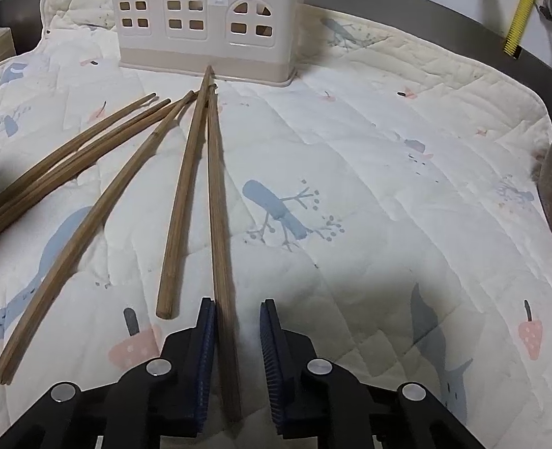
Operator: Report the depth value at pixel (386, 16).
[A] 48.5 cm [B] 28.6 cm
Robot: [B]
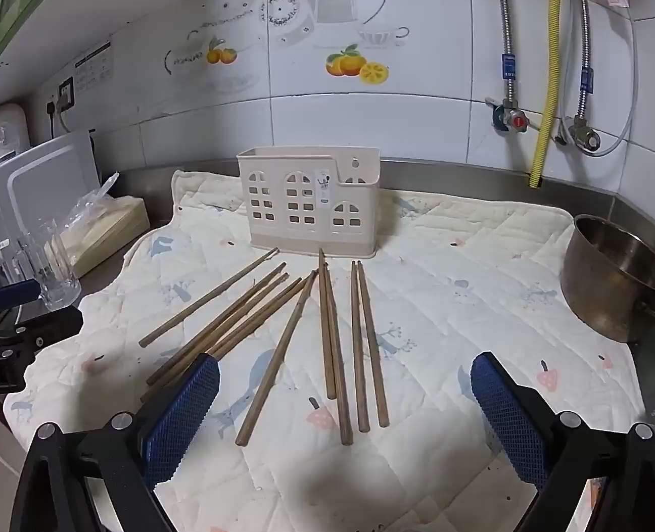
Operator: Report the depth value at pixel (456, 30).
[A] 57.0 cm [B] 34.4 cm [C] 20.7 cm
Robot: [B]
